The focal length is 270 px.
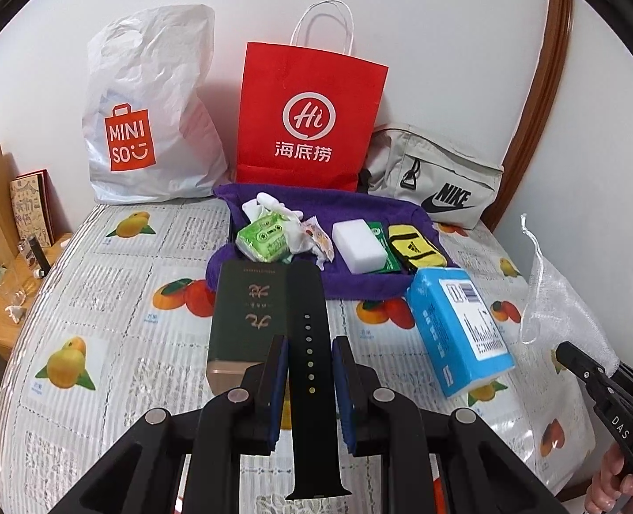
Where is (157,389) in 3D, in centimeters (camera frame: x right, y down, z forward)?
(-14.9, 12.2, 19.9)

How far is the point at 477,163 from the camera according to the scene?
501 millimetres

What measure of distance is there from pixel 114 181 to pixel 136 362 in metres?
0.30

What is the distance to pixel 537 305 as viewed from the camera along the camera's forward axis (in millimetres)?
169

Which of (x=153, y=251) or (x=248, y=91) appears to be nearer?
(x=153, y=251)

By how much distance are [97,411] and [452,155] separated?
684 mm

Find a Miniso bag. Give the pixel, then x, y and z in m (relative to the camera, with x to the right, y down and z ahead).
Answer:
(145, 114), at (-0.228, -0.198, 0.277)

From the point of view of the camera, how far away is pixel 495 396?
261 millimetres

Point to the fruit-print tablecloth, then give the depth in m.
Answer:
[114,321], 0.235 m

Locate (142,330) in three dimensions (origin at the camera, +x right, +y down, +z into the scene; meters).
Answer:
(-0.186, 0.076, 0.240)

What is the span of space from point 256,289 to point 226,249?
0.09 meters

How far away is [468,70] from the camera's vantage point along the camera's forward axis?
459mm

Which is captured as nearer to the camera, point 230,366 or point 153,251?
point 230,366

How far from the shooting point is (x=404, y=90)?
0.49 metres

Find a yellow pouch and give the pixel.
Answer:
(415,250)

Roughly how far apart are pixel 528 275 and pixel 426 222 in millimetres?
448

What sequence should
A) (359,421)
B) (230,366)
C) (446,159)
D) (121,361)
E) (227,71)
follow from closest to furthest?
1. (359,421)
2. (230,366)
3. (121,361)
4. (227,71)
5. (446,159)

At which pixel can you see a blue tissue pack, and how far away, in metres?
(459,326), 0.264 metres

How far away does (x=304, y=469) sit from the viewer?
89mm

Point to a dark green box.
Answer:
[247, 316]

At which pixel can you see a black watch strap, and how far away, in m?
(310, 321), 0.129 m

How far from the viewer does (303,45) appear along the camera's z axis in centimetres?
40.9

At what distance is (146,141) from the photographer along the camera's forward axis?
0.30 m
